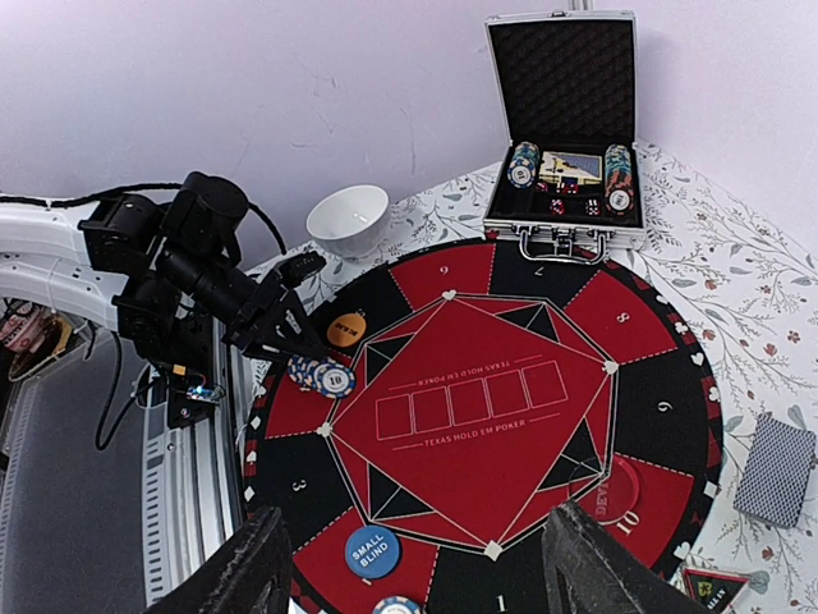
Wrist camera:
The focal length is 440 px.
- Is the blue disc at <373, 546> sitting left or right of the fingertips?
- Left.
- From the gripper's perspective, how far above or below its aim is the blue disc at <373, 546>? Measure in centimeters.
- 23.8 centimeters down.
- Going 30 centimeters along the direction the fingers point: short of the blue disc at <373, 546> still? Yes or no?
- No.
